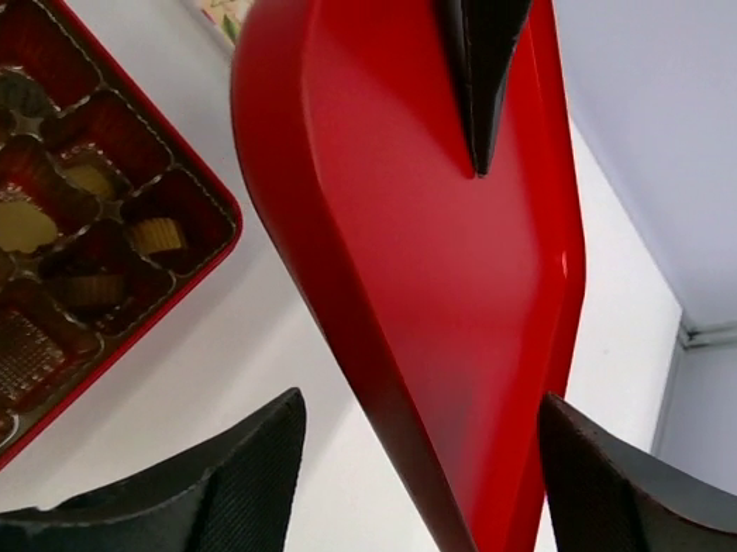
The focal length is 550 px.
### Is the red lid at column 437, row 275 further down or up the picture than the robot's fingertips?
Up.

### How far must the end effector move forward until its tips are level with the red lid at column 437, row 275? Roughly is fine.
0.02 metres.

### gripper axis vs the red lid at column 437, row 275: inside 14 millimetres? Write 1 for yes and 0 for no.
0

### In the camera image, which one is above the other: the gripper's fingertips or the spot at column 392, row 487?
The gripper's fingertips.

